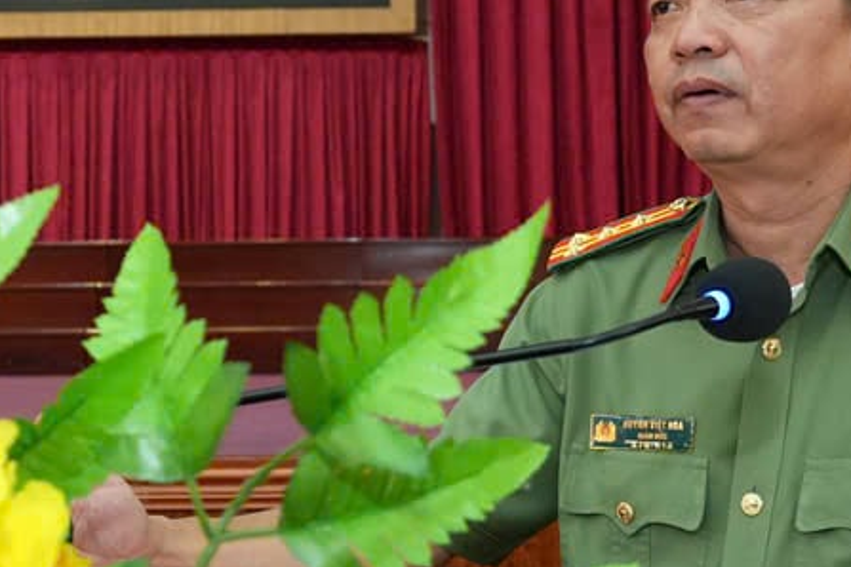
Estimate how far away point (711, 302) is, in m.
1.006
